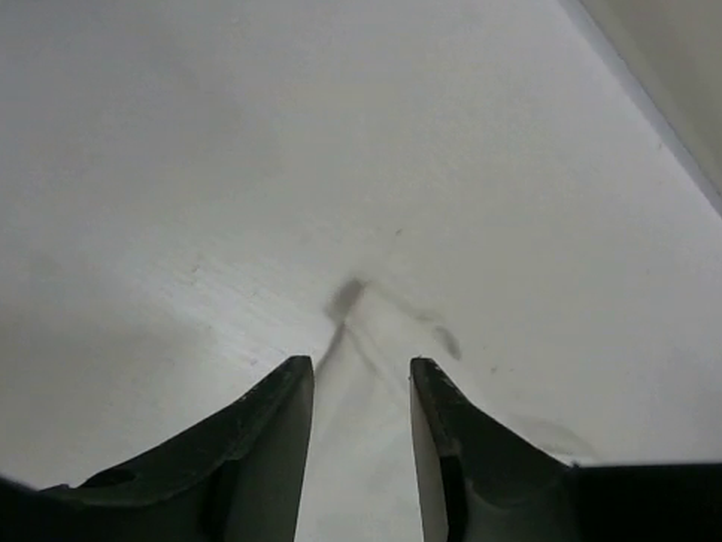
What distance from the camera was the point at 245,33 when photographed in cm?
24.1

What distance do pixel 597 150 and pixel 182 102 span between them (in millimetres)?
243

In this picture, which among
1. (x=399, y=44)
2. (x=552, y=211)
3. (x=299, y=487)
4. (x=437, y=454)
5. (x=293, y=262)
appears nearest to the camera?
(x=437, y=454)

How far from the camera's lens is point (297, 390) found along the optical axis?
0.428ft

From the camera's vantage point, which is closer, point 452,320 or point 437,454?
point 437,454

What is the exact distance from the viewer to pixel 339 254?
0.261 metres

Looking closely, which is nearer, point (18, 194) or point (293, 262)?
point (18, 194)

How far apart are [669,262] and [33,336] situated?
1.220 feet

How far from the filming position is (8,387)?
0.197m

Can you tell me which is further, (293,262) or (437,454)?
(293,262)

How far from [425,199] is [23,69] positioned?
0.171 metres

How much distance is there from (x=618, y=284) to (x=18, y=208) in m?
0.321

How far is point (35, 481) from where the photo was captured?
0.200 meters

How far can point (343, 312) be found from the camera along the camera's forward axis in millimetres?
262

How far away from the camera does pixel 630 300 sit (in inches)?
14.38

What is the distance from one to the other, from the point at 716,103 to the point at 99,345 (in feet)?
1.217

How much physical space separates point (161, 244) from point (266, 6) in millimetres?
107

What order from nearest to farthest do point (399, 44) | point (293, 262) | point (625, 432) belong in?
point (293, 262), point (399, 44), point (625, 432)

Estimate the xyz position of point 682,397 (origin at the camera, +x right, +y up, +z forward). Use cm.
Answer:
(22.5, -8.9, 39.4)

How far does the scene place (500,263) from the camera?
0.310 m

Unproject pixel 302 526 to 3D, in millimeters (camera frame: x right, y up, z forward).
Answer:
(-26, -112, 249)

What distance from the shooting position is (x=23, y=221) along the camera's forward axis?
0.659ft

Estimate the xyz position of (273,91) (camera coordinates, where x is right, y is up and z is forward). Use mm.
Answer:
(-36, 74, 247)
